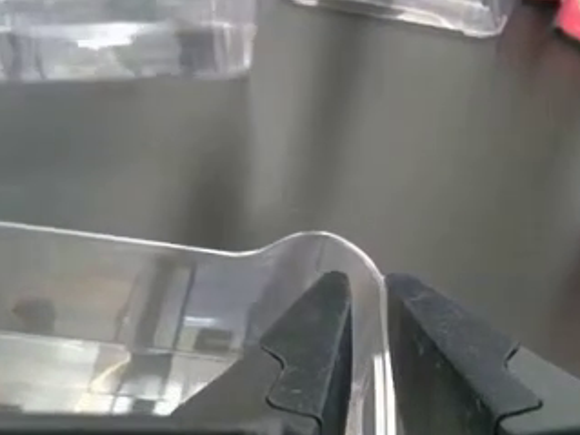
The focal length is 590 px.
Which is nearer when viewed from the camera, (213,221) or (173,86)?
(213,221)

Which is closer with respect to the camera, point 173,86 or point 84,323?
point 84,323

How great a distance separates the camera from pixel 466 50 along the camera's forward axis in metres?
0.561

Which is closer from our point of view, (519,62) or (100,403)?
(100,403)

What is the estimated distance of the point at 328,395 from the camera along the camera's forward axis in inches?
2.52

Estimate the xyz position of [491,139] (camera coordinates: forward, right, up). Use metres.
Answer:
(0.477, 0.168, 0.065)

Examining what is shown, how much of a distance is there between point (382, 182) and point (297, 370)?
37.1 centimetres

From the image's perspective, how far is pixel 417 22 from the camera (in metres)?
0.584

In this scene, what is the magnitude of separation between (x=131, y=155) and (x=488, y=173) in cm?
26.8

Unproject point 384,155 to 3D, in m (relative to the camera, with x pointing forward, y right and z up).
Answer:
(0.450, 0.073, 0.048)

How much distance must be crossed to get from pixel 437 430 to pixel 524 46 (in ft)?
1.907

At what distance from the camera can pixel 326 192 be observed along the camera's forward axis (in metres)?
0.419

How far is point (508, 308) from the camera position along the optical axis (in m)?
0.369

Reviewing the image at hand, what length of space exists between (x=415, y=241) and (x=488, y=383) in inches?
13.34

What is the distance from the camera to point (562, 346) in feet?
1.164

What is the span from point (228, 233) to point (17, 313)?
13.0 centimetres

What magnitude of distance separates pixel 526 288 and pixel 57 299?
0.937 ft

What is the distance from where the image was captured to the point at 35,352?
0.318 meters

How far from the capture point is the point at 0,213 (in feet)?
1.240

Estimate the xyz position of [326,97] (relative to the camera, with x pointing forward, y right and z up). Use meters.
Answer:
(0.491, 0.031, 0.101)

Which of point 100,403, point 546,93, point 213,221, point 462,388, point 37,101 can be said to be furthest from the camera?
point 546,93

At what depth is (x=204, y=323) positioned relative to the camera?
327 millimetres

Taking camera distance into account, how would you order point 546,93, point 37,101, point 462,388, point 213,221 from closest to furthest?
point 462,388
point 213,221
point 37,101
point 546,93
